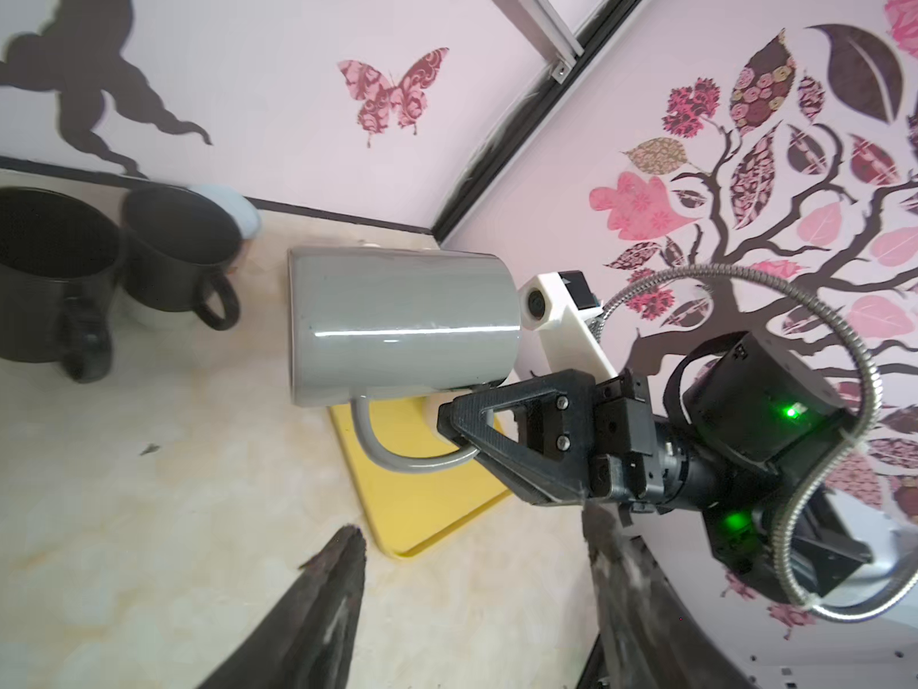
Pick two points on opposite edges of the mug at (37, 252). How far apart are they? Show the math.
Physical size ≈ 12.1 cm
Edge pixels: (26, 361), (44, 190)
Size in the image = √((44 - 26)² + (361 - 190)²) = 172 px
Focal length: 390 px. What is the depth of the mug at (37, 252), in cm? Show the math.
Distance = focal length · physical size / size in the image = 390 · 12.1 / 172 = 27.4 cm
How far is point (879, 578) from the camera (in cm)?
23.5
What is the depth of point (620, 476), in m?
0.19
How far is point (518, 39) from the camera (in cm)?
65.4
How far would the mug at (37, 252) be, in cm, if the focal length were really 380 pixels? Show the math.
Distance = focal length · physical size / size in the image = 380 · 12.1 / 172 = 26.7 cm
